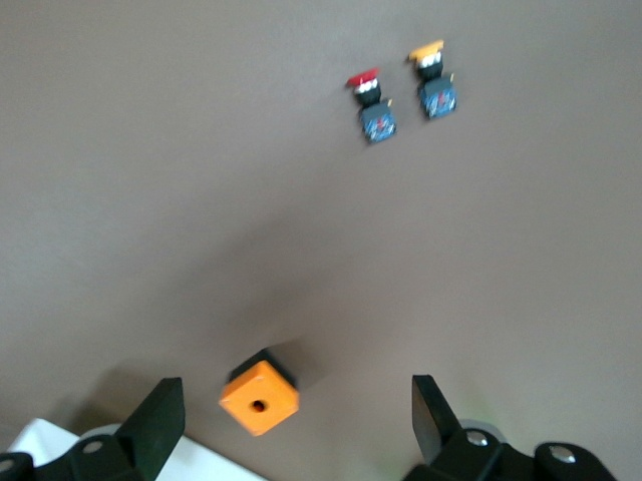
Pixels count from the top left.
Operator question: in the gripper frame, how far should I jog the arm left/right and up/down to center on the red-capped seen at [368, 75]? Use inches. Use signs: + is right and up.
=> 2.5, 8.4
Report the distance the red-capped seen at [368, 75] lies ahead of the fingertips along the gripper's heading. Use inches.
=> 11.5
